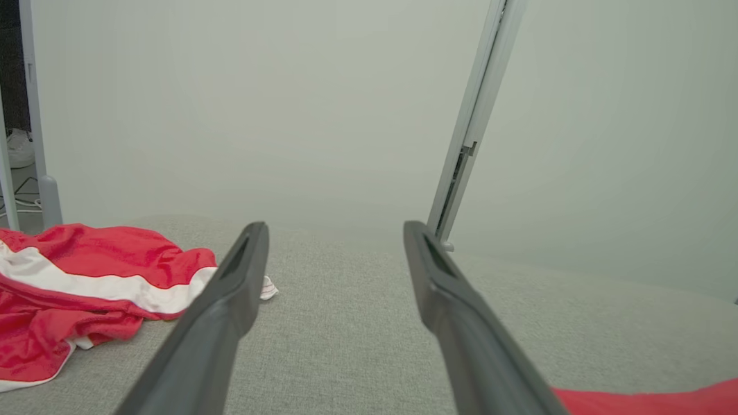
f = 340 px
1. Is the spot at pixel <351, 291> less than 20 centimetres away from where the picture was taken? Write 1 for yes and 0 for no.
0
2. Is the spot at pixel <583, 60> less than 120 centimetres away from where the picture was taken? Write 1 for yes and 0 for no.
1
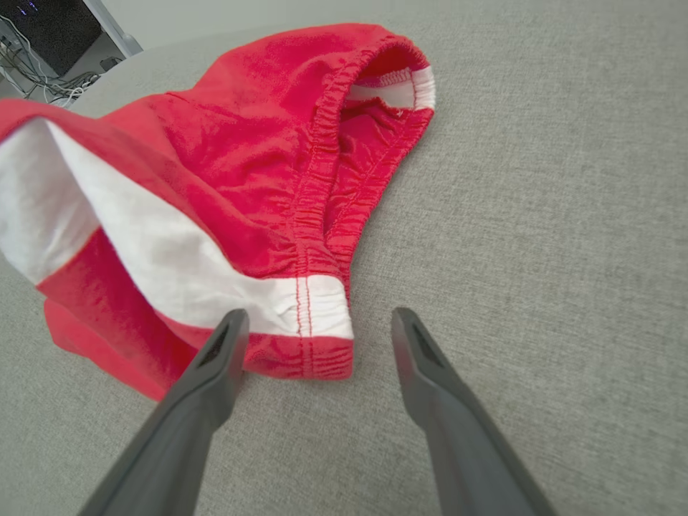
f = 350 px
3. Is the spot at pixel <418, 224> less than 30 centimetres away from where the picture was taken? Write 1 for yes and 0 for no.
1
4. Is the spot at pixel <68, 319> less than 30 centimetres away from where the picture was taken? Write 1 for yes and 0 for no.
1
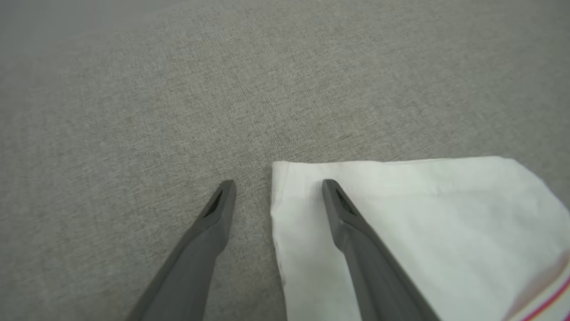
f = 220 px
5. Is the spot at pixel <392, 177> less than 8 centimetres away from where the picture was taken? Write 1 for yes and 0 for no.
0
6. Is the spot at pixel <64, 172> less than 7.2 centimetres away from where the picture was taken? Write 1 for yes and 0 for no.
0
